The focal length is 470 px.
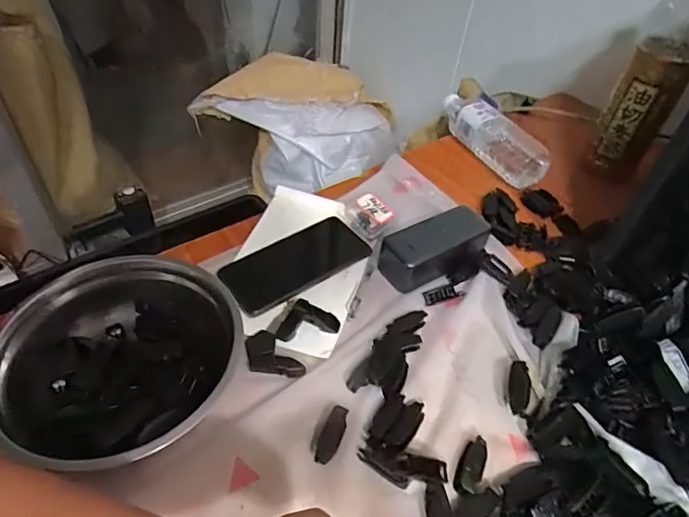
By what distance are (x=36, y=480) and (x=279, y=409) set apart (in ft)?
0.65

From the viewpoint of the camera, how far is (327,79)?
114.3 cm

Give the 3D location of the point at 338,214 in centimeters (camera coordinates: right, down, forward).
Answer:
(-0.8, -5.5, 59.6)

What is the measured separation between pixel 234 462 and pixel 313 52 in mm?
1092

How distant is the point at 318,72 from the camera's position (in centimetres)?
113.8

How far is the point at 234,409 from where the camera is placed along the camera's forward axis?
17.00 inches

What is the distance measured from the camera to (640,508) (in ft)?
1.19

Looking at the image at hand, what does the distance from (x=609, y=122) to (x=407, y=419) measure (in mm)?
515

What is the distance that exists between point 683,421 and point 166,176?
1664mm

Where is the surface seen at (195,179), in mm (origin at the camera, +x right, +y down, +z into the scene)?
(-525, -277, 1664)

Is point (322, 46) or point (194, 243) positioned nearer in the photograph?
point (194, 243)

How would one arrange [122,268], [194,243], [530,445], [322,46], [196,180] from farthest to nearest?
1. [196,180]
2. [322,46]
3. [194,243]
4. [122,268]
5. [530,445]

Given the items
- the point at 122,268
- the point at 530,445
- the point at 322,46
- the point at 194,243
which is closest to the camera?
the point at 530,445

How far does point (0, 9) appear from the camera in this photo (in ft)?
3.31

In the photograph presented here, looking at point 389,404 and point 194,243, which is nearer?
point 389,404

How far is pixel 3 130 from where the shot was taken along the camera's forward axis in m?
1.03

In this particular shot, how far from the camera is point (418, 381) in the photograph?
457mm

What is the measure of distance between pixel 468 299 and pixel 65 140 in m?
0.99

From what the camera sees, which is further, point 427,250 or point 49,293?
point 427,250

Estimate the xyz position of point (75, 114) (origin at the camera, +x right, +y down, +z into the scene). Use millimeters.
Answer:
(-596, -318, 1048)

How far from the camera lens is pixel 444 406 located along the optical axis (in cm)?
44.5

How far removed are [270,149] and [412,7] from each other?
0.52 m

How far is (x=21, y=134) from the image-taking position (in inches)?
40.95
